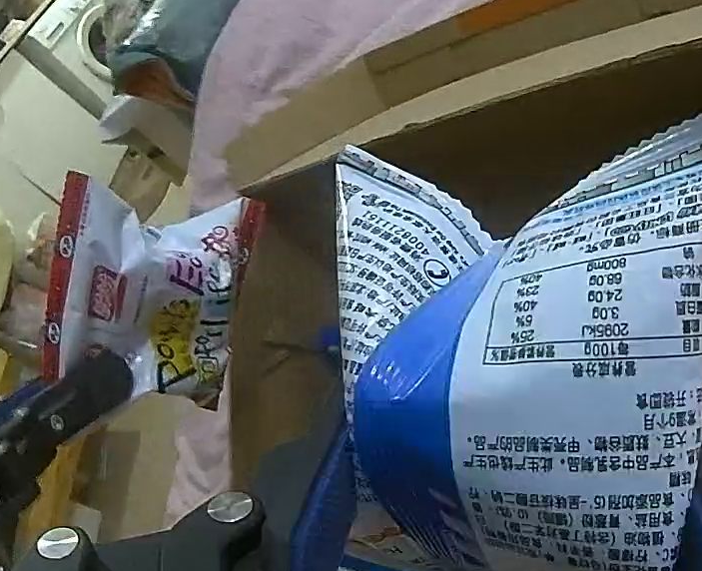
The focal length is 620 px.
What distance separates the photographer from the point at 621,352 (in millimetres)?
77

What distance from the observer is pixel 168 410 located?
4.901ft

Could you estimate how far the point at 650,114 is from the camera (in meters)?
0.232

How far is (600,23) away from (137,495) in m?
1.490

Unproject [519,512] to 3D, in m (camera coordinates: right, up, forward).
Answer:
(0.024, -0.035, 0.086)

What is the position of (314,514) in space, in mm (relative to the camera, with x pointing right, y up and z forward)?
(-7, -33, 86)

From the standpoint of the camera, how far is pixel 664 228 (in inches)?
3.12

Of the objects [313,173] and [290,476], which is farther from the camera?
[313,173]

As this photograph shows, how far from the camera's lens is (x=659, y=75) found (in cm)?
20.3

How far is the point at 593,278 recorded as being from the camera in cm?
8.3

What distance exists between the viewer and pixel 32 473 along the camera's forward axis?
16.6cm

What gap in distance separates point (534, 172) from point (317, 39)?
37.4 centimetres

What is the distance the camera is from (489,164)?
0.952ft

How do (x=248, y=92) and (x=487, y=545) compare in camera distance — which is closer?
(x=487, y=545)

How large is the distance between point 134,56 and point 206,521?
0.574 metres

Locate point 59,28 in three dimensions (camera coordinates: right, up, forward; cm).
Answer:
(-141.8, 110.9, 245.1)

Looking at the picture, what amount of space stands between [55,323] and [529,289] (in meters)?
0.181

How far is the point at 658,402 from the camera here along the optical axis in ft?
0.245

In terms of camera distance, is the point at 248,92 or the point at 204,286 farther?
the point at 248,92

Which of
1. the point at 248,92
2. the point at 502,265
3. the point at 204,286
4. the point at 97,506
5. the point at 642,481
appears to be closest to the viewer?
the point at 642,481

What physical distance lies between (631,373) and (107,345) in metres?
0.193

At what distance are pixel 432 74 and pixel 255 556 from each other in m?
0.408

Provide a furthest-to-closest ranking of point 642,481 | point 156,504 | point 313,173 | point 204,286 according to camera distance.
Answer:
point 156,504 → point 313,173 → point 204,286 → point 642,481
